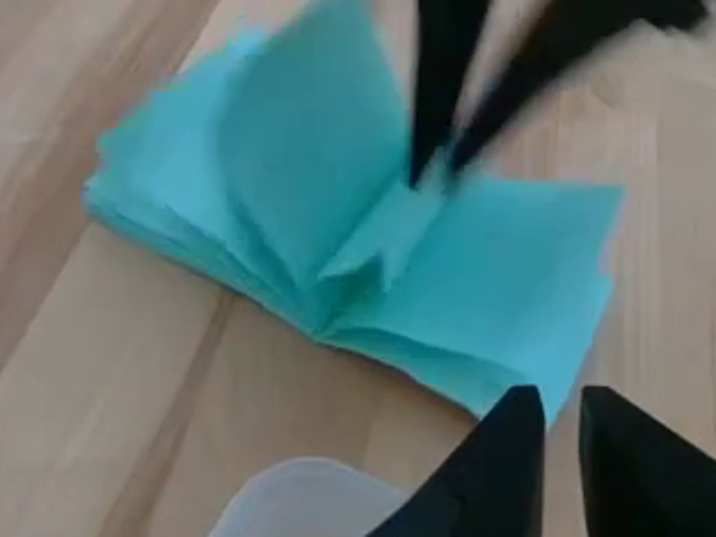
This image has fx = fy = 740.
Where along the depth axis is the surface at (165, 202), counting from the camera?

~215 millimeters

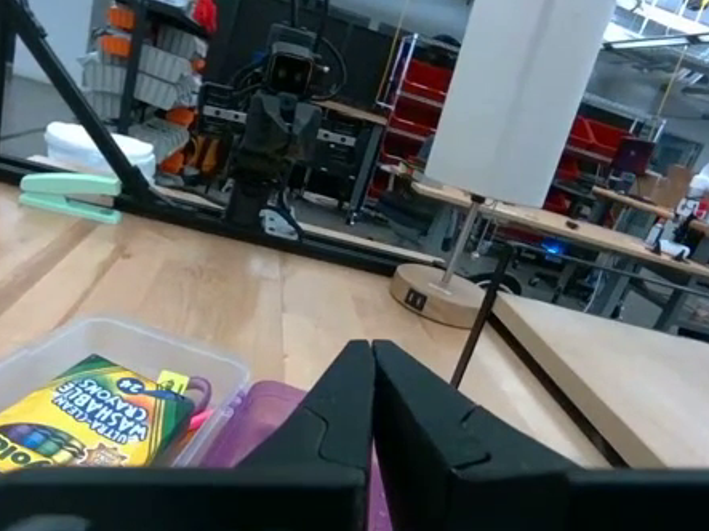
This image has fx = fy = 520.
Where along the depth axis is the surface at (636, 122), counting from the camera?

~4762 millimeters

